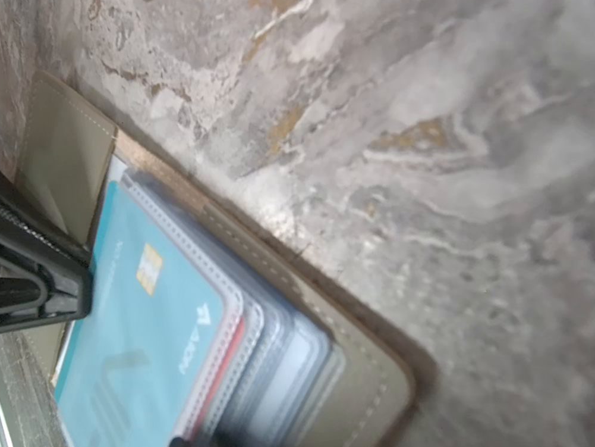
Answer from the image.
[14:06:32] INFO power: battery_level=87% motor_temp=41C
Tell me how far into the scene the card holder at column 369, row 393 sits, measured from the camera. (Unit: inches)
The camera is 3.1 inches from the card holder at column 369, row 393.
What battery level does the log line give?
87%
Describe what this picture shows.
A greyish-brown stitched card holder lies open against a grey marbled surface, with a light blue chip card in its clear plastic sleeves and a black gripper part at the left edge.
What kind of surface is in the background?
A grey, marble-patterned surface
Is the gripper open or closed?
It's not possible to tell, because only part of the gripper is clearly in view.
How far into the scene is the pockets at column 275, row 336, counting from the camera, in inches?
About 3.3 inches.
